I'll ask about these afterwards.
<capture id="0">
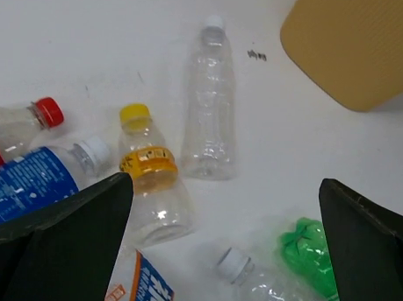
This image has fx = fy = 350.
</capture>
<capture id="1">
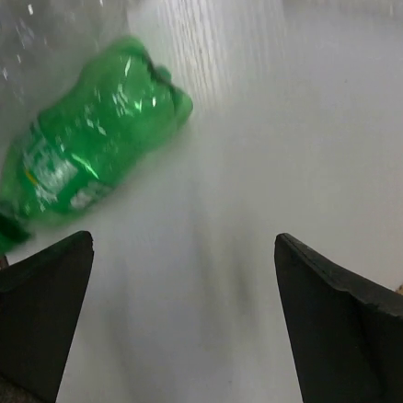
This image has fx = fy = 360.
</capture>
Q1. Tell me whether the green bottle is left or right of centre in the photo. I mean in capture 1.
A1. Left

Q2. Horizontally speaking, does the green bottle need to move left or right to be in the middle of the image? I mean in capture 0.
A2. Left

